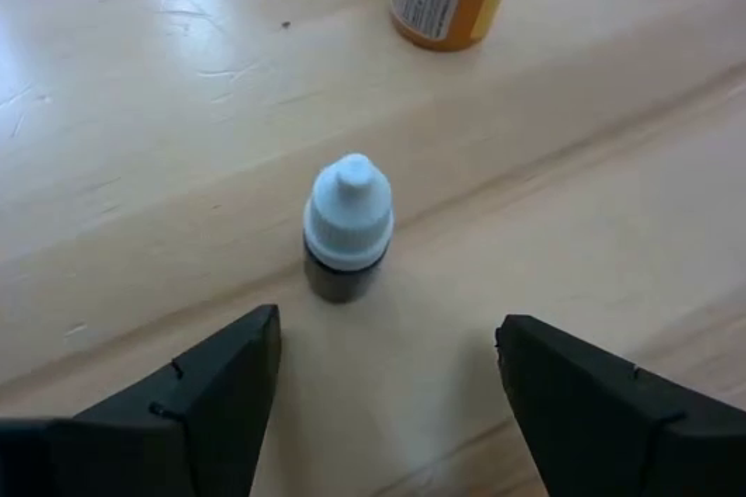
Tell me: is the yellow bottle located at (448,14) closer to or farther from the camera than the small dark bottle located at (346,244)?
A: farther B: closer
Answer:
A
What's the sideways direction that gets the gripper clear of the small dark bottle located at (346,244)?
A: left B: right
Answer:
B
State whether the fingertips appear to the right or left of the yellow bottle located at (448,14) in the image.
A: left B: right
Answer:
A
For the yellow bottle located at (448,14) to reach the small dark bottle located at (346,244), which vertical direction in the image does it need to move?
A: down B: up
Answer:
A
